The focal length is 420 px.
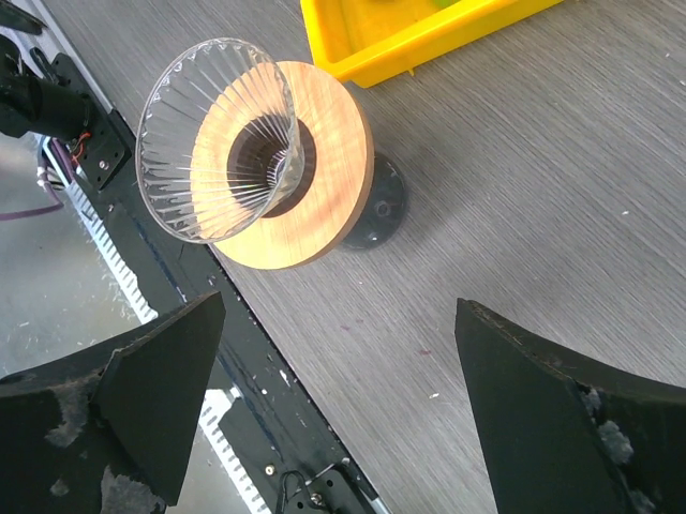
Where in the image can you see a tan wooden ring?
[334, 161]

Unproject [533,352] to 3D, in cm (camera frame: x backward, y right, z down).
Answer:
(-9.4, 4.2, 2.2)

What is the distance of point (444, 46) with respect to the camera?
1.056 feet

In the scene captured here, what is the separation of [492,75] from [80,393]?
0.343m

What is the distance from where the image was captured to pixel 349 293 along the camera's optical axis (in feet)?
1.220

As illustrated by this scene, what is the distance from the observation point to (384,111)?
36.3 cm

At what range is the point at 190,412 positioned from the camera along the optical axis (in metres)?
0.121

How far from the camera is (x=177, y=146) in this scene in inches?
9.37

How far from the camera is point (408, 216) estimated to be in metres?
0.351

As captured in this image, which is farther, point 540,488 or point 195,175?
point 195,175

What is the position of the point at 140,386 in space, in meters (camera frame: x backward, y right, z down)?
(-0.092, -0.045, 0.029)

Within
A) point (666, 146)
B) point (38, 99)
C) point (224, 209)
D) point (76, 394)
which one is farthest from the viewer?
point (38, 99)

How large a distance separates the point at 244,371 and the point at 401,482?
0.178 m

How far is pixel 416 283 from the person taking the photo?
34.7 cm

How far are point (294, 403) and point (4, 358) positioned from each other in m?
0.477

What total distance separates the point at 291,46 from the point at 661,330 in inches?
15.23

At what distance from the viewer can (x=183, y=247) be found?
1.493 feet

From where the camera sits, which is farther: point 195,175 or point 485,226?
point 485,226
